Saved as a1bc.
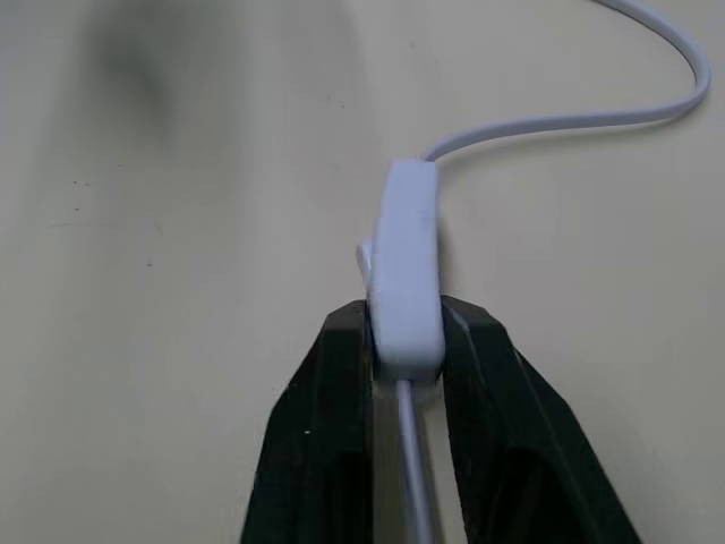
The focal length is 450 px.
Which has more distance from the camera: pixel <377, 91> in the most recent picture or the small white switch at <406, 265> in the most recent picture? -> My answer is pixel <377, 91> in the most recent picture.
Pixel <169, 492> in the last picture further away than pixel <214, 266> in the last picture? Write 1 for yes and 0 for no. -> 0
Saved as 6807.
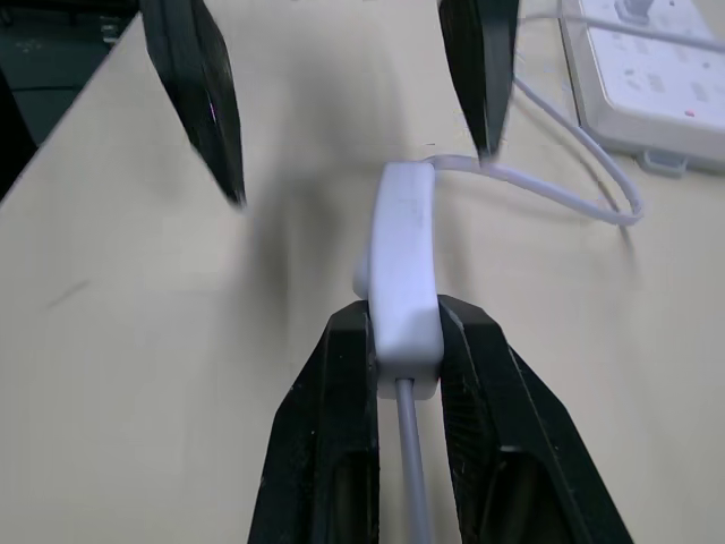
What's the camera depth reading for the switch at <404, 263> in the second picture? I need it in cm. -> It's roughly 9.3 cm from the lens.
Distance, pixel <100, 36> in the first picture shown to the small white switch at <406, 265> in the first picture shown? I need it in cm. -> Best guess: 18.7 cm.
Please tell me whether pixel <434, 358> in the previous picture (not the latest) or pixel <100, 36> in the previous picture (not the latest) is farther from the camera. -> Pixel <100, 36> in the previous picture (not the latest) lies farther out.
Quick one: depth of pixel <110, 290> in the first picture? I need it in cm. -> Somewhere near 12.8 cm.
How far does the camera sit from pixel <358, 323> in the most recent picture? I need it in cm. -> 8.2 cm.
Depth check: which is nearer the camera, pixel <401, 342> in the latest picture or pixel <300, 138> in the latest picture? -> Pixel <401, 342> in the latest picture is nearer the lens.
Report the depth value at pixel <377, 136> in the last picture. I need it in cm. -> Pixel <377, 136> in the last picture sits about 23.4 cm away.
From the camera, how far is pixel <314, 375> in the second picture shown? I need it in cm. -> The depth is 7.2 cm.
